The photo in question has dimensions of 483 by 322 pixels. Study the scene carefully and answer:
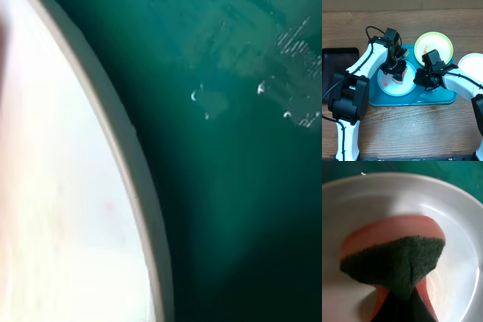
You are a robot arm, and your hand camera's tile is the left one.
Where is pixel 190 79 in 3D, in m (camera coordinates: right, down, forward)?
(0.006, -0.016, 0.096)

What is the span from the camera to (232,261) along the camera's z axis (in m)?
0.099

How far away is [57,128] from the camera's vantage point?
0.359 ft

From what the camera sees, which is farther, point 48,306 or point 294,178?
point 48,306

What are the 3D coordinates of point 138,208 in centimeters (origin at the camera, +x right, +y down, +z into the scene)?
(-0.5, 1.0, 10.1)

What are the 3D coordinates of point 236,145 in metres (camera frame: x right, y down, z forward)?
(0.015, -0.003, 0.094)

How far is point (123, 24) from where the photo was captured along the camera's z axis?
3.95 inches

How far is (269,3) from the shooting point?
0.086 metres

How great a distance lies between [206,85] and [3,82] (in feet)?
0.166

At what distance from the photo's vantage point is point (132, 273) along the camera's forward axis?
0.107 m

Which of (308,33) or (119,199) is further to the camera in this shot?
(119,199)

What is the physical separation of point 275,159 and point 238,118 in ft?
0.035

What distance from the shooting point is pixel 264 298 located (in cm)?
9.7

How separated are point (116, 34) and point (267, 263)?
2.21 inches

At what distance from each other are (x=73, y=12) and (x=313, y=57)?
0.052 metres

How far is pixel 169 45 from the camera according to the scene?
0.316 feet

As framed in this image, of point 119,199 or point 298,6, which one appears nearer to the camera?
point 298,6

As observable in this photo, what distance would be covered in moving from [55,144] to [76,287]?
3.5 cm

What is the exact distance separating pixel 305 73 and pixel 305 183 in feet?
0.065

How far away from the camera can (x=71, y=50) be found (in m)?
0.101

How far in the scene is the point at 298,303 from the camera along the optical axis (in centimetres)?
9.4
